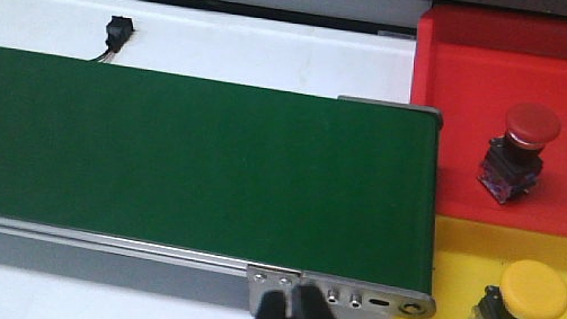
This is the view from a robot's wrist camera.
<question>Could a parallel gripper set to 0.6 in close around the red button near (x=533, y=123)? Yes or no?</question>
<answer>no</answer>
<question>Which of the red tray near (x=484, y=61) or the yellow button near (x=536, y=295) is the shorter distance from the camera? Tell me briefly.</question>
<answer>The yellow button is nearer the lens.</answer>
